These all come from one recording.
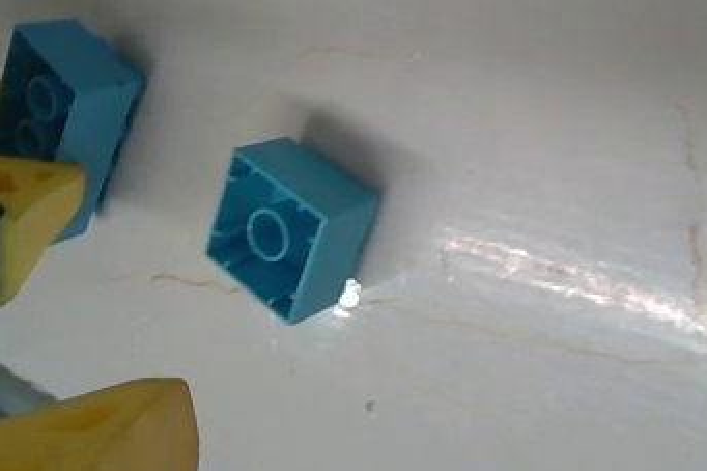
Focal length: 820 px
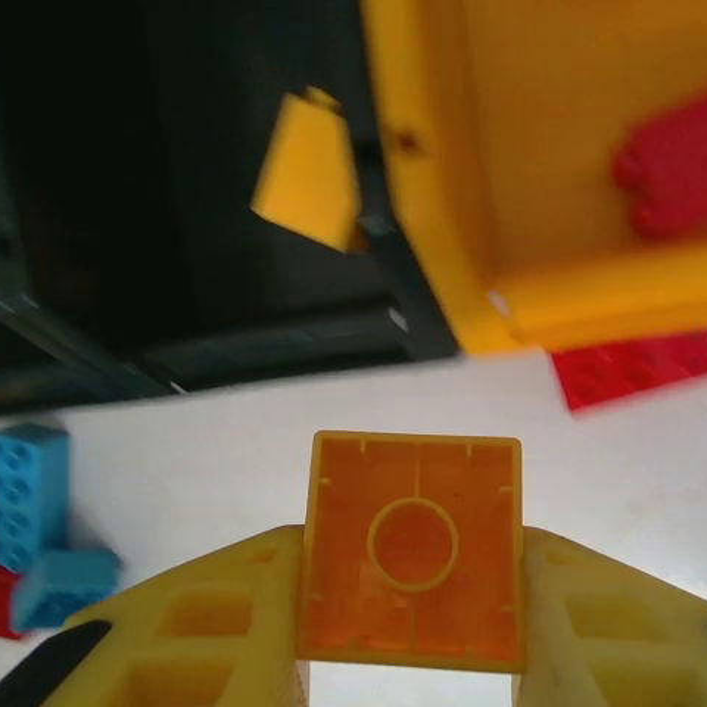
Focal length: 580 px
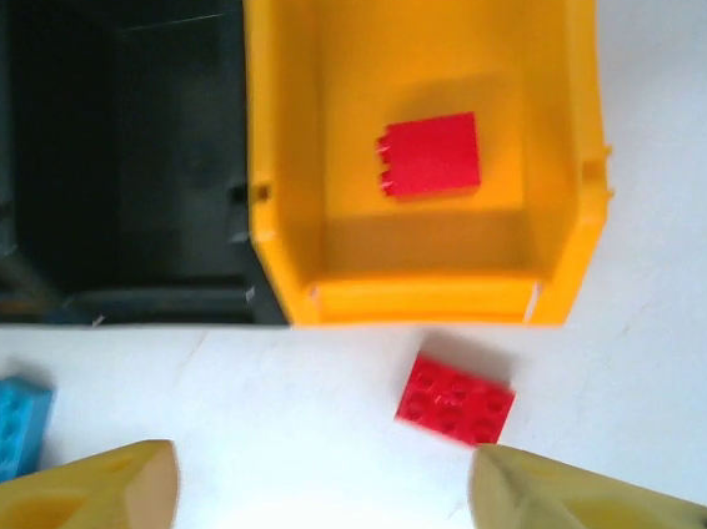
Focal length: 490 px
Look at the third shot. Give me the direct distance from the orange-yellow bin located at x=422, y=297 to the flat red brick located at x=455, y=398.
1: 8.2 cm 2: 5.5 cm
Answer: 2
